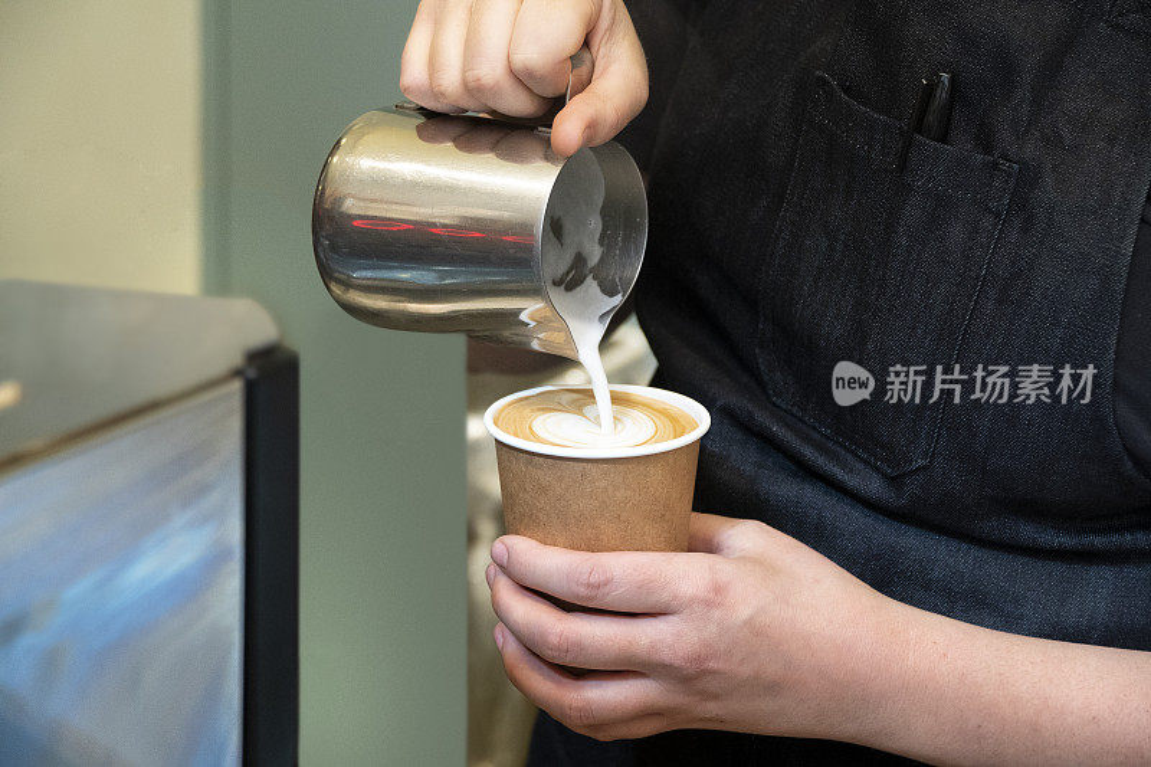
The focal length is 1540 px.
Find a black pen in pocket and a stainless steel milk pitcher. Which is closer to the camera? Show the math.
Black pen in pocket: pixel (928, 114), depth ≈ 64.0 cm
Stainless steel milk pitcher: pixel (474, 226), depth ≈ 56.2 cm
Compare the depths: 56.2 < 64.0
Closer: stainless steel milk pitcher
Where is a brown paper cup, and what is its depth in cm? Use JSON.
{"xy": [602, 487], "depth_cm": 56.9}
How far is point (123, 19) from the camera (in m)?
0.639
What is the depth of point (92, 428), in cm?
60.9
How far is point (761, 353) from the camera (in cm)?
70.8
